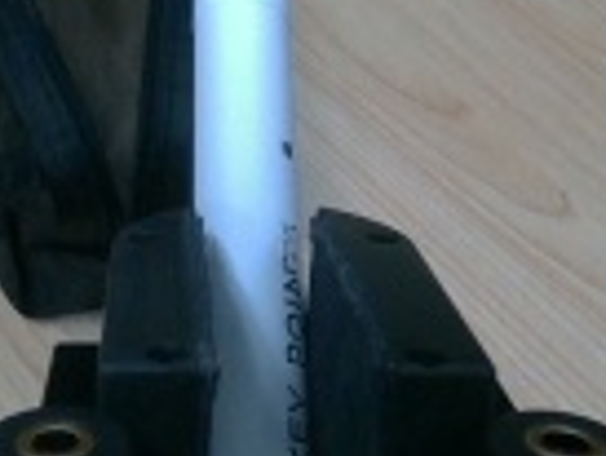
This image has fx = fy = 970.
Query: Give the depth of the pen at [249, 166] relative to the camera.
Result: 11.4 centimeters
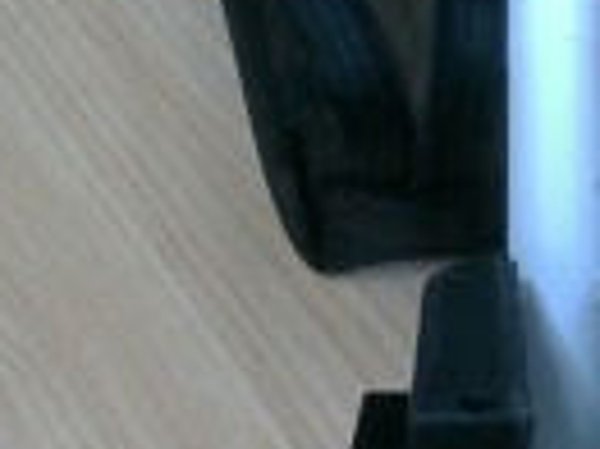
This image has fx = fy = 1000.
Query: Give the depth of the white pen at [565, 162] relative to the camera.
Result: 11.6 centimeters
